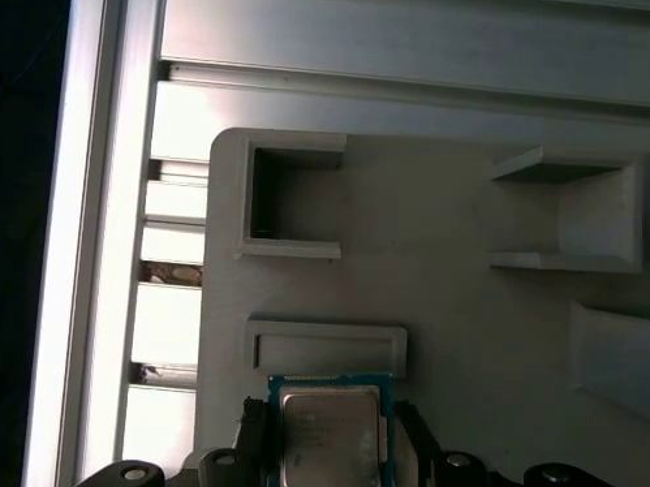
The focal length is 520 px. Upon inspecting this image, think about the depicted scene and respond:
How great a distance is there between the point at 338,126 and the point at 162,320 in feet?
0.338

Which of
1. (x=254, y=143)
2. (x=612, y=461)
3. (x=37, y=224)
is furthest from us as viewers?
(x=37, y=224)

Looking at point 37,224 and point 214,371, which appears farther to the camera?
point 37,224

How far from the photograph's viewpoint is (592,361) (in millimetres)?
195

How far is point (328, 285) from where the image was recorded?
0.196 metres

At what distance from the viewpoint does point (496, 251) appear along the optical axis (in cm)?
19.7

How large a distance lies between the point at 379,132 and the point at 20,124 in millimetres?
1028

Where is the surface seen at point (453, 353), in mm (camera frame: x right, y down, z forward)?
(49, 42, 200)

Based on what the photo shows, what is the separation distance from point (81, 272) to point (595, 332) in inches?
7.64

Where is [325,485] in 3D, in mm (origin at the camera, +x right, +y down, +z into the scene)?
(0, 70, 151)

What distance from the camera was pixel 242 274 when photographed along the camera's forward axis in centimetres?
19.4

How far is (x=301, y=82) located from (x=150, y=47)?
0.062 m

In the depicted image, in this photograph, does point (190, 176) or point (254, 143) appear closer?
point (254, 143)

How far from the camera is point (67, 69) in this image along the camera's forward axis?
19.4 centimetres

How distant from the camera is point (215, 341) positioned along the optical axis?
0.193m

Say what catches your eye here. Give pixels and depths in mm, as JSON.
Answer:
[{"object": "grey fixture plate", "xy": [465, 333], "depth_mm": 201}, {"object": "table", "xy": [399, 37], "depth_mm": 206}, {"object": "cpu", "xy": [328, 439], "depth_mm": 150}]

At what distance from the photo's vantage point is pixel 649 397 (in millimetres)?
165

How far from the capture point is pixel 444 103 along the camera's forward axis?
0.686 feet
